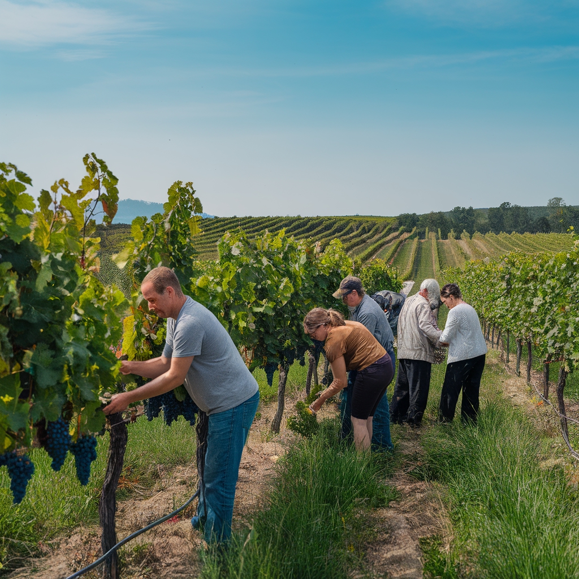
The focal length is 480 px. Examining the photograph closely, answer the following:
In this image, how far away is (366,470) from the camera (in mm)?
3850

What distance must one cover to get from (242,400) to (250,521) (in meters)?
0.87

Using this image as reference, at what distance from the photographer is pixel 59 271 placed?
7.16 feet

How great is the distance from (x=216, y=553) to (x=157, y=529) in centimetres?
99

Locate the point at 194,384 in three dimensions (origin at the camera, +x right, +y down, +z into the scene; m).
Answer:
(-0.58, 0.58, 2.89)

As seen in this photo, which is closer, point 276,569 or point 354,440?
point 276,569

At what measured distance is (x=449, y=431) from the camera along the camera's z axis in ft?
16.4

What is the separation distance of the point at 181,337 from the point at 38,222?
923 millimetres

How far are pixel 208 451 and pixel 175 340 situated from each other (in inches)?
30.1

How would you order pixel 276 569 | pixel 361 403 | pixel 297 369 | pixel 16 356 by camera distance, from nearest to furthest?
pixel 16 356, pixel 276 569, pixel 361 403, pixel 297 369

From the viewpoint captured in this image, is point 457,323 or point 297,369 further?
point 297,369

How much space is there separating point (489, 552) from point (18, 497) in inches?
96.7

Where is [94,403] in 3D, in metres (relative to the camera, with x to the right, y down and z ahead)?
(-0.94, 0.55, 2.30)

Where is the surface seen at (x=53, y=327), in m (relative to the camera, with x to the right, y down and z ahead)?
(-1.06, 0.17, 2.15)

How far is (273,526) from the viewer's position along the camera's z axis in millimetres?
3012

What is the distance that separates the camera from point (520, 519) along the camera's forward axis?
118 inches

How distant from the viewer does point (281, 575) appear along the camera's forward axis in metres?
2.53

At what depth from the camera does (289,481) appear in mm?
3621

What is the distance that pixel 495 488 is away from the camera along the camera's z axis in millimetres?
3459

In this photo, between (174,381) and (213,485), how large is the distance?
760 mm

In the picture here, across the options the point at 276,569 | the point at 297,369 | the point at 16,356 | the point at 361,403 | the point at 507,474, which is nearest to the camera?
the point at 16,356

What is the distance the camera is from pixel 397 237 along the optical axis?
228 ft

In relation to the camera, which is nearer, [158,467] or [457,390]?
[158,467]
